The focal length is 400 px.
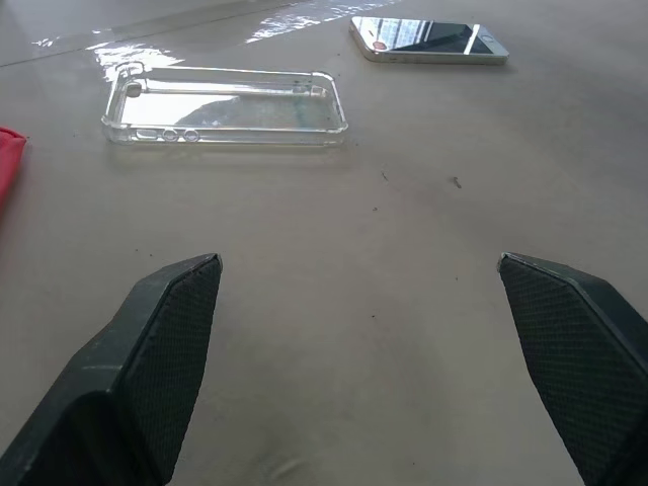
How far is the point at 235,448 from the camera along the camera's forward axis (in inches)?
4.15

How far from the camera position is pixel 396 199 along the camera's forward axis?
182 mm

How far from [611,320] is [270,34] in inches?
10.63

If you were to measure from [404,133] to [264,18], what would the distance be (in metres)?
0.151

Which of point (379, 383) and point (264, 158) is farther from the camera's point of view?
point (264, 158)

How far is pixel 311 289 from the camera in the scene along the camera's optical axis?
14.4 centimetres

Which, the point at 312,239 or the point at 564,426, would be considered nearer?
the point at 564,426

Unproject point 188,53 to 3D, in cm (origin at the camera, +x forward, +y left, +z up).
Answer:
(24.0, 8.2, 11.7)

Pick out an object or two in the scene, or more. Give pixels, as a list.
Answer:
- case [225, 106]

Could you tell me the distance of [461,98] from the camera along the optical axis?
0.246 metres

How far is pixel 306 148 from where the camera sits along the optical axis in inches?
7.79

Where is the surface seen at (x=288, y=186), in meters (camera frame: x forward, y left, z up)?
(0.180, 0.016, 0.026)

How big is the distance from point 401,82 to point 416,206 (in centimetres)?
11.0

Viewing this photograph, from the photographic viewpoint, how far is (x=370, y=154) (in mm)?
201

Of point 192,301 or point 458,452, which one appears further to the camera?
point 458,452

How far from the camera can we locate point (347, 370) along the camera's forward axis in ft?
0.417

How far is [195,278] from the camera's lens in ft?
0.273

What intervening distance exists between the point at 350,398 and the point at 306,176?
103 millimetres
